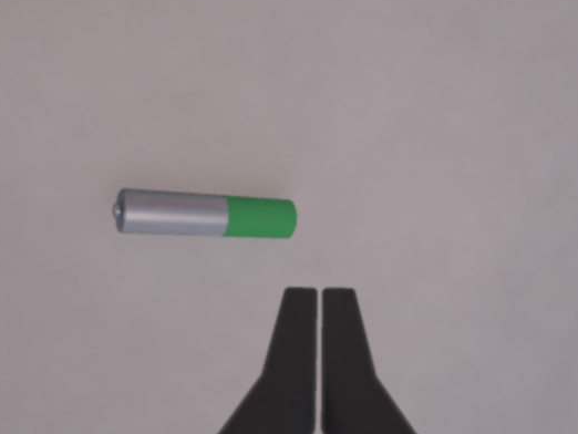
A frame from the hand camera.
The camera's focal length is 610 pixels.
Prompt: Guess how far the battery at 203,215 is from the lens.
Response: 15 cm.

Prompt: Give me the depth of pixel 97,207.
Response: 15 cm.

Prompt: How far is pixel 155,353 from me, looking through this camera?
Response: 17 cm.

Prompt: How far from the camera would you say pixel 279,260 is?
Response: 17 cm.

Prompt: distance camera pixel 354,115
Response: 16 cm.

Prompt: Of pixel 566,50 and pixel 213,109, which has the smaller depth?
Response: Pixel 213,109.

Prompt: How far is it from pixel 566,50 over to pixel 97,207?
Response: 14 cm.

